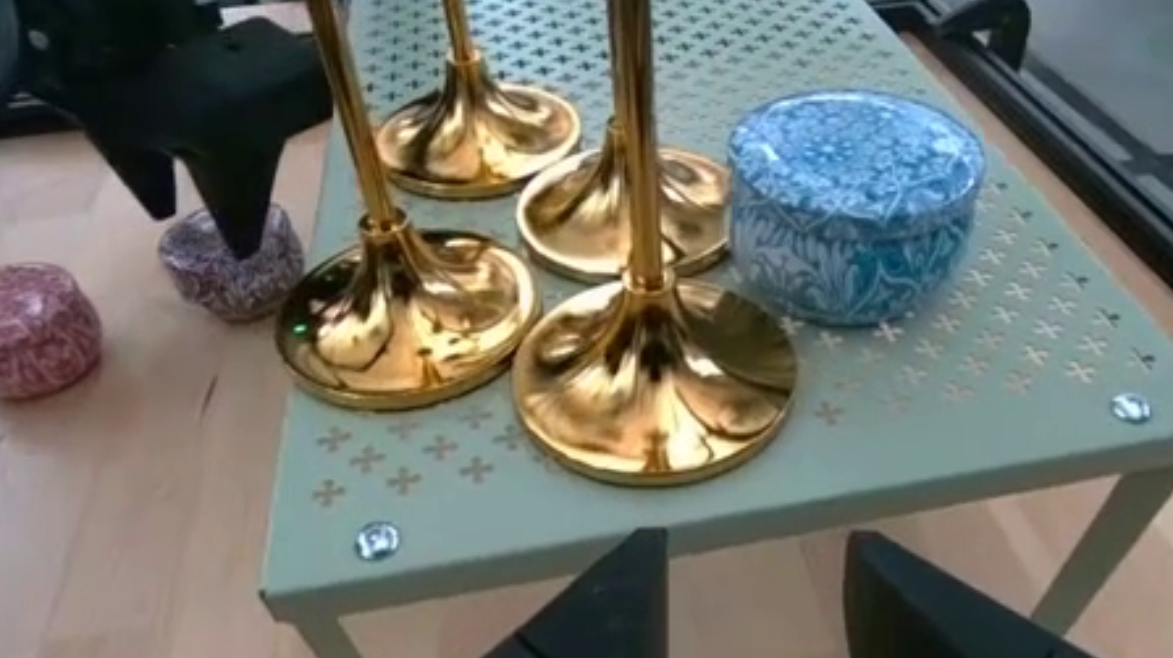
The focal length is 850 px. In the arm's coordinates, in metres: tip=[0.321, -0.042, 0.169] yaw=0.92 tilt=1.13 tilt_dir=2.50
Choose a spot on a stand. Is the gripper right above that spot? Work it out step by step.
Stand: at (1006, 349)
Going straight down, the gripper lands: below the picture
Error right in the picture ≈ 0.067 m
Error up in the picture ≈ 0.096 m
Picture right, in the arm's axes = (cos(yaw), sin(yaw)) = (cos(0.92), sin(0.92)) = (0.606, 0.796)
Picture up, in the arm's axes = (-sin(yaw), cos(yaw)) = (-0.796, 0.606)
Move = error right × picture right + error up × picture up = 0.067 × (0.606, 0.796) + 0.096 × (-0.796, 0.606) = (-0.036, 0.112) m
Goal = tip + move = (0.321, -0.042) + (-0.036, 0.112) = (0.285, 0.070) m
Distance to move = √((-0.036)² + 0.112²) = 0.118 m
Lined up (within 0.02 m)? 0.118 ≥ 0.02, so no
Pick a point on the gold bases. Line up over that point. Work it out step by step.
Gold bases: at (638, 363)
Going straight down, the gripper lands: below the picture
Error right in the picture ≈ -0.022 m
Error up in the picture ≈ 0.077 m
Picture right, in the arm's axes = (cos(yaw), sin(yaw)) = (cos(0.92), sin(0.92)) = (0.606, 0.796)
Picture up, in the arm's axes = (-sin(yaw), cos(yaw)) = (-0.796, 0.606)
Move = error right × picture right + error up × picture up = -0.022 × (0.606, 0.796) + 0.077 × (-0.796, 0.606) = (-0.075, 0.029) m
Goal = tip + move = (0.321, -0.042) + (-0.075, 0.029) = (0.246, -0.013) m
Distance to move = √((-0.075)² + 0.029²) = 0.080 m
Already lined up (within 0.02 m)? 0.080 ≥ 0.02, so no
